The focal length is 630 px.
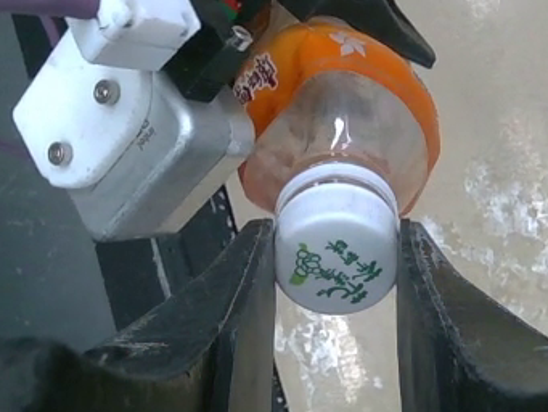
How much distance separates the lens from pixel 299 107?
0.170 meters

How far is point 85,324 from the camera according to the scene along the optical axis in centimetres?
51.6

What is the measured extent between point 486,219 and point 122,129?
356 millimetres

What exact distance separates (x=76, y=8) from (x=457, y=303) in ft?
0.263

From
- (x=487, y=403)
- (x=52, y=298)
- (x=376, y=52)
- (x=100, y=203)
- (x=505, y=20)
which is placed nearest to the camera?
(x=487, y=403)

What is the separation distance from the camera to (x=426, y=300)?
0.095 m

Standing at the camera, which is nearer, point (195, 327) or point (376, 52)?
point (195, 327)

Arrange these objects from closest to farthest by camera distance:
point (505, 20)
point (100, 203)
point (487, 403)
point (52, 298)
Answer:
point (487, 403) < point (100, 203) < point (505, 20) < point (52, 298)

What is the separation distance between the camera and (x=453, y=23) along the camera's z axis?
1.439 feet

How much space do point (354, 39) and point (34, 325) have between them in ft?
1.405

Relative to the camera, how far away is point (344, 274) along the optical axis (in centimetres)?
13.7

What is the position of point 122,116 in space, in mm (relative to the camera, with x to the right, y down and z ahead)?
(-32, -19, 139)

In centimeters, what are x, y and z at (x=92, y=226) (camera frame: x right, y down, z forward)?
(-4.1, 0.4, 15.0)

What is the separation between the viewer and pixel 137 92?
5.34 inches

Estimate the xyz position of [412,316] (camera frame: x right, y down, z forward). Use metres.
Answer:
(0.020, 0.015, 0.089)

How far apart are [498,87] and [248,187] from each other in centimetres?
31.3

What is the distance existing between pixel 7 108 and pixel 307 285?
1.576 ft

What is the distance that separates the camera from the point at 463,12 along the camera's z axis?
1.432 ft

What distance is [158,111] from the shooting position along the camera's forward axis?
13.6 cm

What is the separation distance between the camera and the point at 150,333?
0.083 m

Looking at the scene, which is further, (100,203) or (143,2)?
(100,203)

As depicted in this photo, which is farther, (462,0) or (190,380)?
(462,0)

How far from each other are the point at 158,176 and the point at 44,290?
1.372 ft
